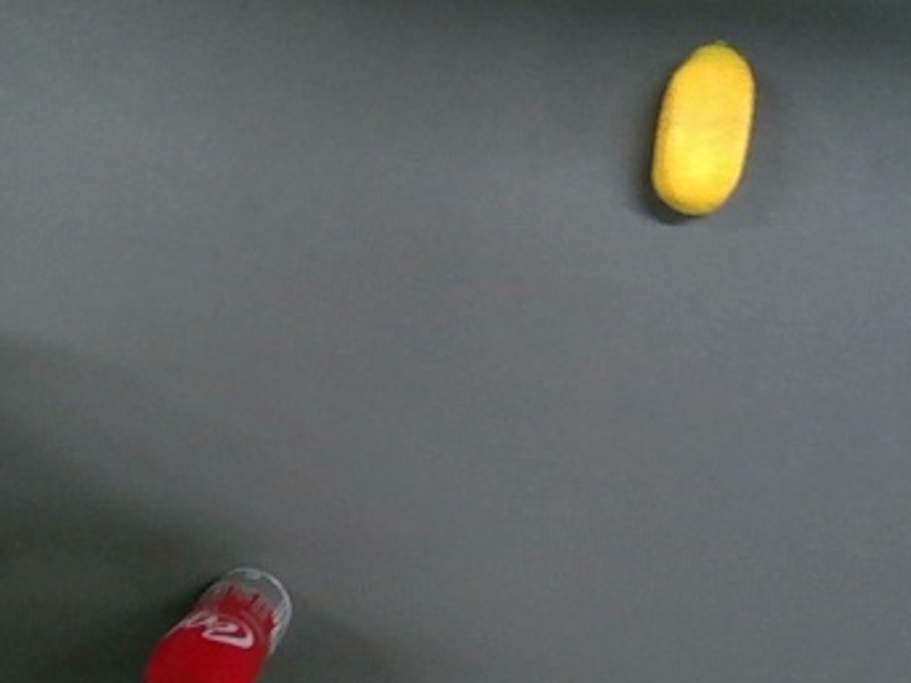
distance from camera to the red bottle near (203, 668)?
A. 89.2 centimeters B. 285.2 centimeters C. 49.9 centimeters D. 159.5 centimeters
C
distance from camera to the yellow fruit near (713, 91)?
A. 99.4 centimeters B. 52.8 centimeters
B
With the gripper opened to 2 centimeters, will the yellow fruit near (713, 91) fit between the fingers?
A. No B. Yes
A
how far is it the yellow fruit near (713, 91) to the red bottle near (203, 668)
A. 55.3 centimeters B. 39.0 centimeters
B
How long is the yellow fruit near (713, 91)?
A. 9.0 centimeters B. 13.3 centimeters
A
